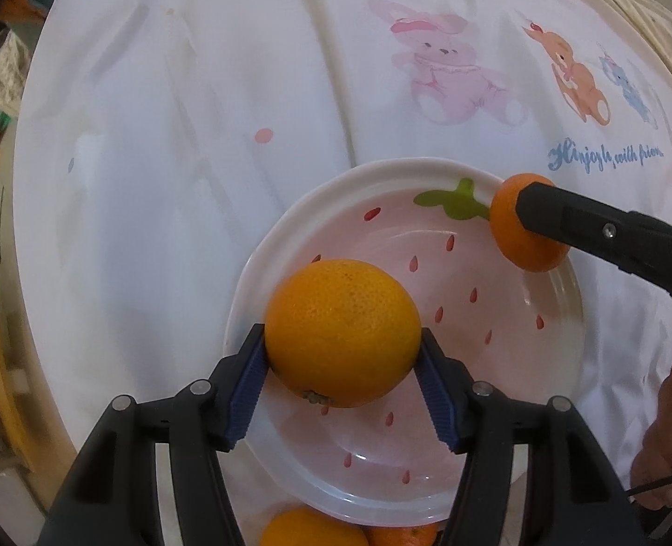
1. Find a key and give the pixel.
I don't see the key anywhere in the frame.
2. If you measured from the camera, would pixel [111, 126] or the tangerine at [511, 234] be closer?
the tangerine at [511, 234]
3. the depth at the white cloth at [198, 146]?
14.1 cm
